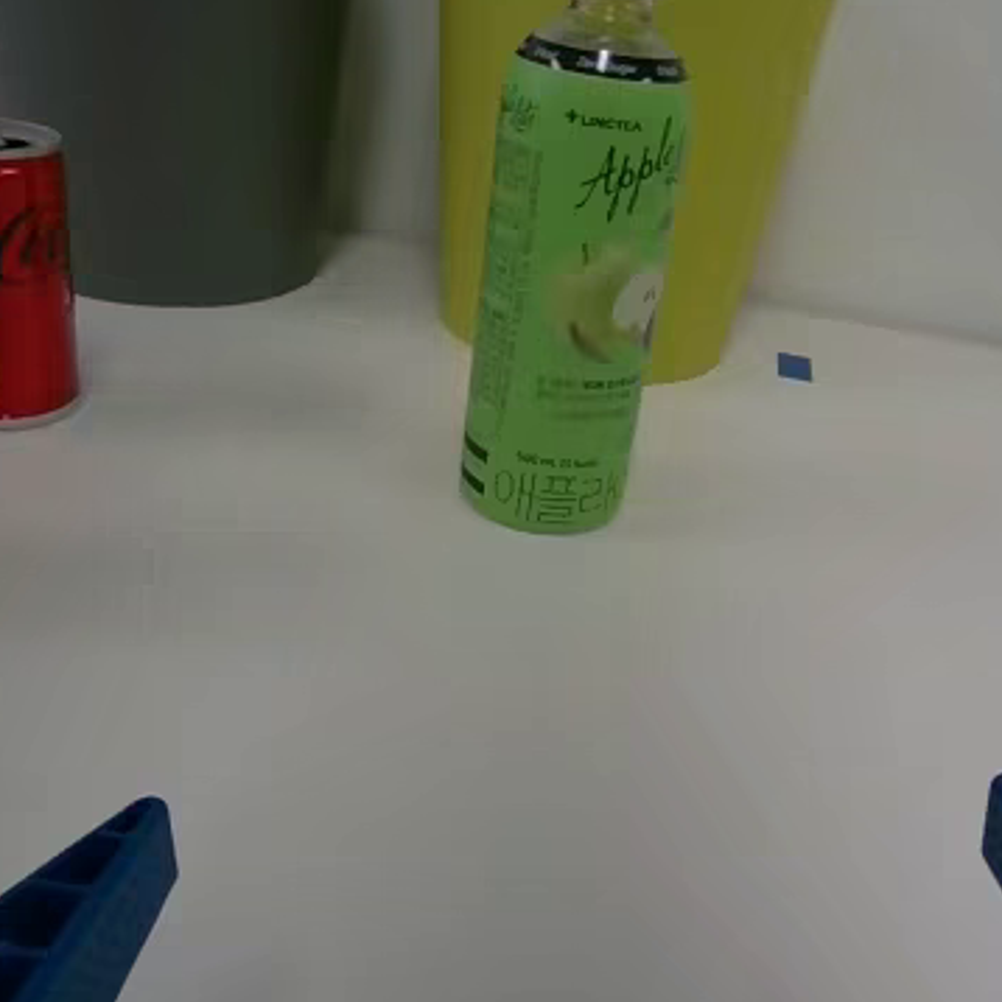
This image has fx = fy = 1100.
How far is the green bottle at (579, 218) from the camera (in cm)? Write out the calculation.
Real span ≈ 5.9 cm
Endpoints: (491, 209), (669, 228)
Span in the image = √((669 − 491)² + (228 − 209)²) = 179 px
Distance = focal length × real span ÷ span in the image = 1100 × 5.9 ÷ 179 = 36.3 cm
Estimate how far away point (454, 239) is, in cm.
55.2
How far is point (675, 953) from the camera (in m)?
0.252
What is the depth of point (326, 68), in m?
0.557
